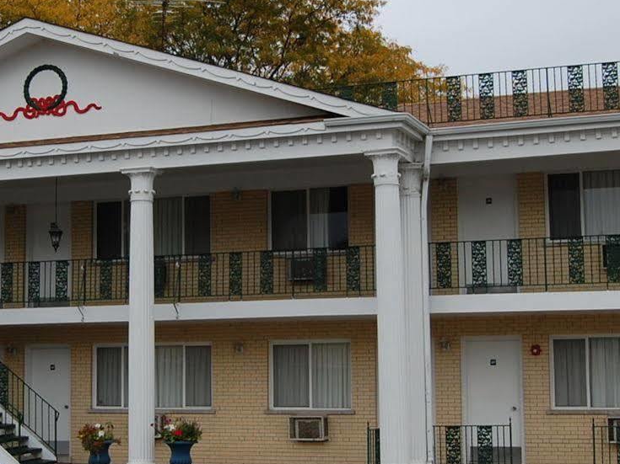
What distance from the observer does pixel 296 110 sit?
21.1m

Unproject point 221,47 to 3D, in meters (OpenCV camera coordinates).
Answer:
(-2.62, -5.44, 37.90)

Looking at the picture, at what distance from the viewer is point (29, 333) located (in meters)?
25.7

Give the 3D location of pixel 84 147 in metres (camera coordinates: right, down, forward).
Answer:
(-3.83, -1.43, 21.74)

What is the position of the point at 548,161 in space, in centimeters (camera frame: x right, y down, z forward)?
(400, -120, 2201)

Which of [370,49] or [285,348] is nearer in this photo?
[285,348]

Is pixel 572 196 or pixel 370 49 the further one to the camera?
pixel 370 49

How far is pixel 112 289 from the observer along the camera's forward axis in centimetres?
2468

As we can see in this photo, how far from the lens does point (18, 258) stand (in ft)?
84.8

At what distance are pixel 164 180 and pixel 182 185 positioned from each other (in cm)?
37

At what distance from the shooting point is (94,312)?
23265 millimetres

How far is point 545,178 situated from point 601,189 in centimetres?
95

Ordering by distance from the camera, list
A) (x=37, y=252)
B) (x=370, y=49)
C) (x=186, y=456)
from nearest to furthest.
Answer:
(x=186, y=456) → (x=37, y=252) → (x=370, y=49)

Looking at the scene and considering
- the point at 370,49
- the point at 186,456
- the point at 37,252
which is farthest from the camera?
the point at 370,49

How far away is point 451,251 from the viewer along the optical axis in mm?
22400

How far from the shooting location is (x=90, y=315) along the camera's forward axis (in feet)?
76.4

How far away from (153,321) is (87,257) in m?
3.98

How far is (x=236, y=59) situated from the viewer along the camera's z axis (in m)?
38.5

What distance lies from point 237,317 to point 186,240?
2972 mm

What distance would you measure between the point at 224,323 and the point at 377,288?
16.5 ft

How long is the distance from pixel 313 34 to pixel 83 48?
56.0ft

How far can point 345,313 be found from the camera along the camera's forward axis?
21410 millimetres
